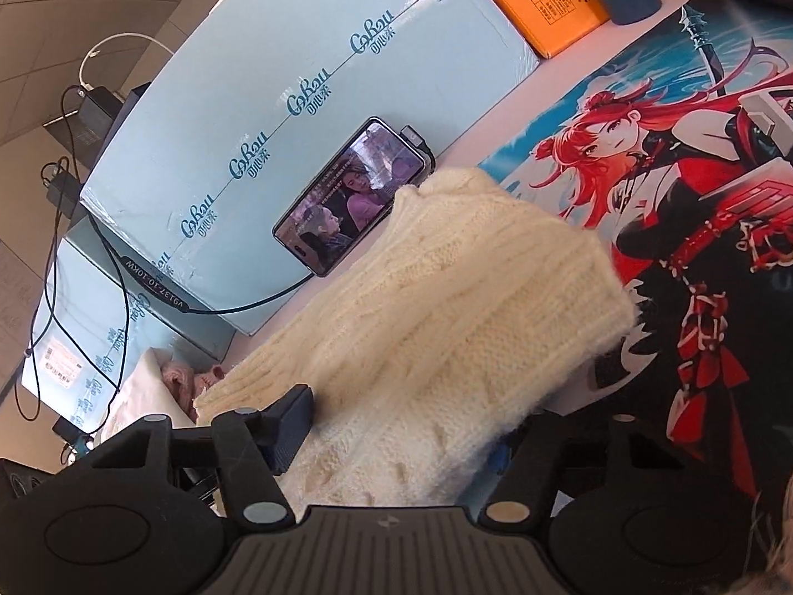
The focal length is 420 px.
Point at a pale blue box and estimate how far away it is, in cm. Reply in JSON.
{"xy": [358, 23], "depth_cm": 34.1}
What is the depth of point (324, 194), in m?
0.408
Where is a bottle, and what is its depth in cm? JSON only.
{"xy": [622, 5], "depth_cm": 28.6}
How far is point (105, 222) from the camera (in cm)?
39.2
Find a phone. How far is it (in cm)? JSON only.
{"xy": [351, 193], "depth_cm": 40.6}
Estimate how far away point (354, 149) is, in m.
0.392
